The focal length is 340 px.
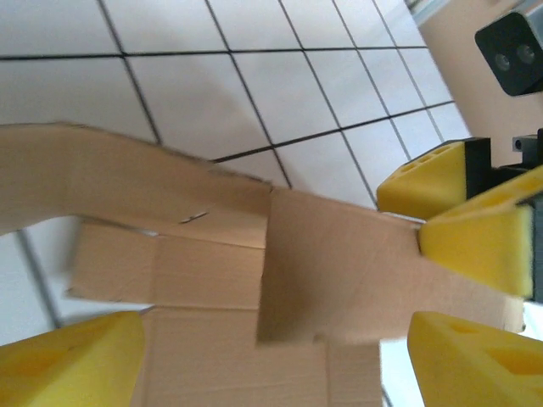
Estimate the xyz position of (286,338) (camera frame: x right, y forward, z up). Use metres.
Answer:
(0.005, 0.104, -0.041)

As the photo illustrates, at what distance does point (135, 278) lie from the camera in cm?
21.5

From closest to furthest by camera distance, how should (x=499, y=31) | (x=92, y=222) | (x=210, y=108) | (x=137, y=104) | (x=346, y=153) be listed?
(x=499, y=31)
(x=92, y=222)
(x=137, y=104)
(x=210, y=108)
(x=346, y=153)

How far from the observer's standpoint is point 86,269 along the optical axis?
0.665ft

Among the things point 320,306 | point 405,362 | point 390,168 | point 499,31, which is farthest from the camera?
point 390,168

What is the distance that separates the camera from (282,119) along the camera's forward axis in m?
0.33

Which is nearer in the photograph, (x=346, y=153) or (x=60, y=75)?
(x=60, y=75)

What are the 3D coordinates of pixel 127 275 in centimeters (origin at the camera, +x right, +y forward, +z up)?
(-9.1, 21.3, -4.5)

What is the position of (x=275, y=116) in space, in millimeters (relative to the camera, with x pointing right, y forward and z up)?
(5, 322, 85)

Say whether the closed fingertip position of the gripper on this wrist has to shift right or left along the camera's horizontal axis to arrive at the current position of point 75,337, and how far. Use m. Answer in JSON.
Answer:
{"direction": "left", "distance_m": 0.045}

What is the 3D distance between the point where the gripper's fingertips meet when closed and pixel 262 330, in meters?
0.008

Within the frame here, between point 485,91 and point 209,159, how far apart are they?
50.1 centimetres

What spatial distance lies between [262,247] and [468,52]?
0.51 m

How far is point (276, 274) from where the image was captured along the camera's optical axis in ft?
0.34

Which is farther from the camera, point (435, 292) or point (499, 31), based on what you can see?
point (499, 31)

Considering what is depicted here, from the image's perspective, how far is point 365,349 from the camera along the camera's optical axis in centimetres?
29.6

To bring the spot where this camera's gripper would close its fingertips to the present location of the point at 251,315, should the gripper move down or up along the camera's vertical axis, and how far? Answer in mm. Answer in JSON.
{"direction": "down", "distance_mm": 48}

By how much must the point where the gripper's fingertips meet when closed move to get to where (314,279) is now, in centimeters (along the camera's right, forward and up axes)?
(1.3, 1.7, 1.0)

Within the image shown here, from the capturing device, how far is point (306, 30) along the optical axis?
0.39 m

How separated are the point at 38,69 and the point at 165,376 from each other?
21.7cm

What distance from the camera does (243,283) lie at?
0.25 meters

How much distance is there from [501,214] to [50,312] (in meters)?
0.22

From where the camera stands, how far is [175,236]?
0.24m

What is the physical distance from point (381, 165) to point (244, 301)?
23.3 cm

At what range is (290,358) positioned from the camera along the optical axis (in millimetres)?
256

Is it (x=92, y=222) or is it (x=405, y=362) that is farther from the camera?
(x=405, y=362)

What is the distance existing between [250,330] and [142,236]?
103 millimetres
